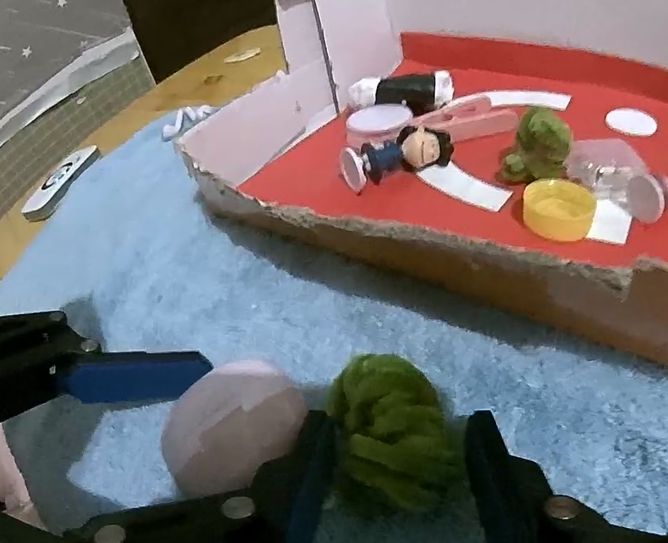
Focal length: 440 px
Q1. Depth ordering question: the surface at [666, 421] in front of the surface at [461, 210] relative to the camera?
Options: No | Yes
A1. Yes

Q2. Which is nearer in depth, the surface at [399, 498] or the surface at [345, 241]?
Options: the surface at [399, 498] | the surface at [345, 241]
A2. the surface at [399, 498]

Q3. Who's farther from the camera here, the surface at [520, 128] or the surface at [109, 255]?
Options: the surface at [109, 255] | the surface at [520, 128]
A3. the surface at [109, 255]

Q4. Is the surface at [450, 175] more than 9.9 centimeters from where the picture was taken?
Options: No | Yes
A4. Yes

